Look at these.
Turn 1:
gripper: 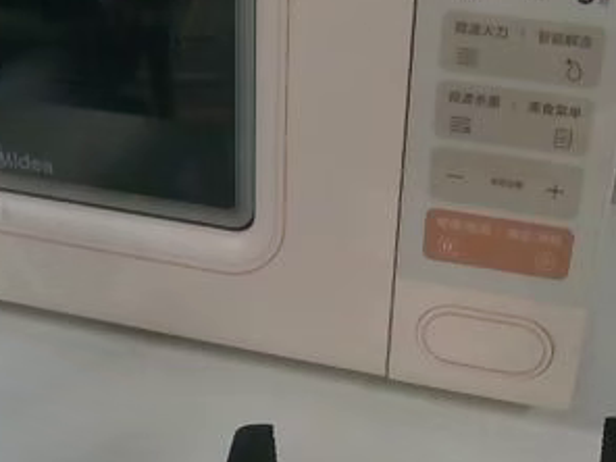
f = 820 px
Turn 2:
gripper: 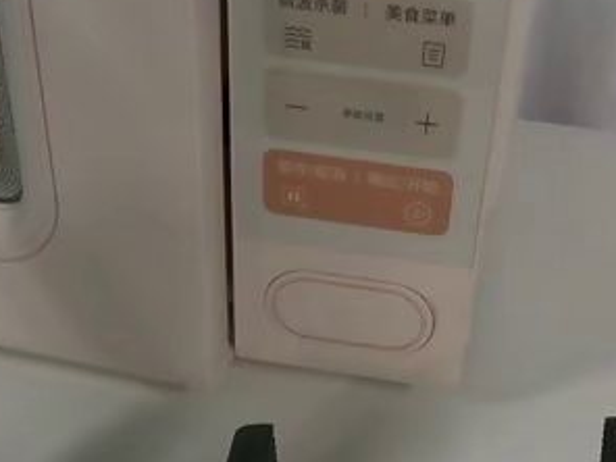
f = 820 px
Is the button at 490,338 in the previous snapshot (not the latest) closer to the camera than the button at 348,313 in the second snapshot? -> No
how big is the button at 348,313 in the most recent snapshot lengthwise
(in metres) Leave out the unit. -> 0.057
